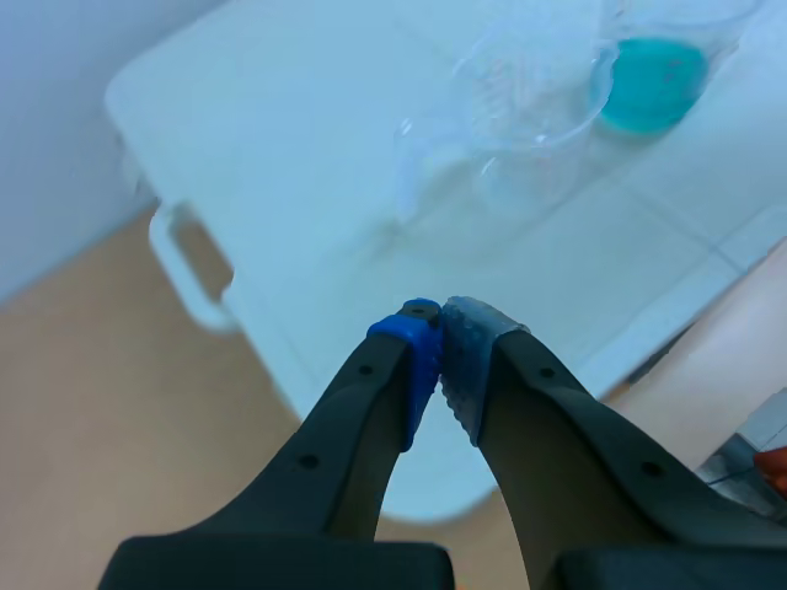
Operator: How far is the liquid from me, looking through this camera? Use centimeters. Just the number.
Robot: 33.1
Operator: Not the length, the width: how wide is the liquid? Use centimeters. Just the number.
Robot: 6.5
